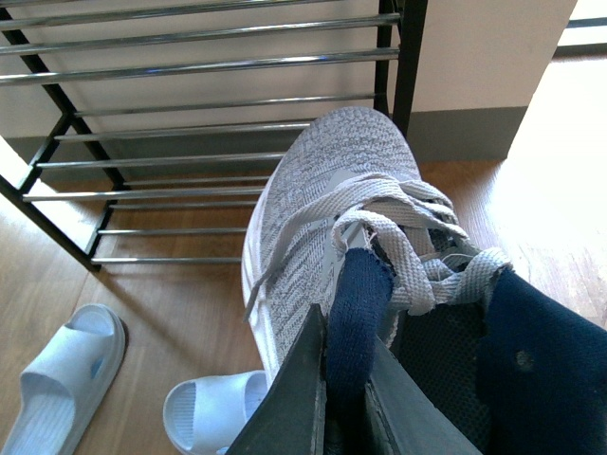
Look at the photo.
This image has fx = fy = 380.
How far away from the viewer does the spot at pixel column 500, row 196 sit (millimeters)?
~692 mm
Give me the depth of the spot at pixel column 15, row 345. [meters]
~0.595 m
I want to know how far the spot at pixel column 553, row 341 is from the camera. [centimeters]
~10.0 cm
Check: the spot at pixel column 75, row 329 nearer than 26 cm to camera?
no
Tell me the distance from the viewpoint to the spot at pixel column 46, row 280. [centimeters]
~66.8 cm
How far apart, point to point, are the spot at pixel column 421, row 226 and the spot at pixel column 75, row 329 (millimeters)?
~594 mm
